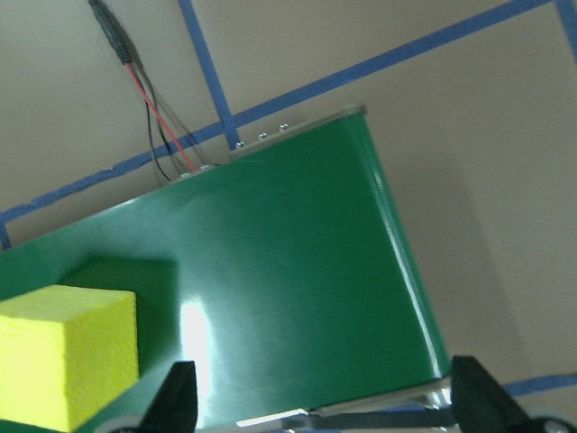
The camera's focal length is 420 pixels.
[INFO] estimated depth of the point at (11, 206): 0.370 m
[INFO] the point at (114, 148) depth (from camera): 0.340 m
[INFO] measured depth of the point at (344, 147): 0.233 m
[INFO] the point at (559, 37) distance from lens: 0.278 m
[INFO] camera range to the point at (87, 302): 0.247 m
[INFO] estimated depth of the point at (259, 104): 0.310 m
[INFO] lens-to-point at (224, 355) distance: 0.257 m
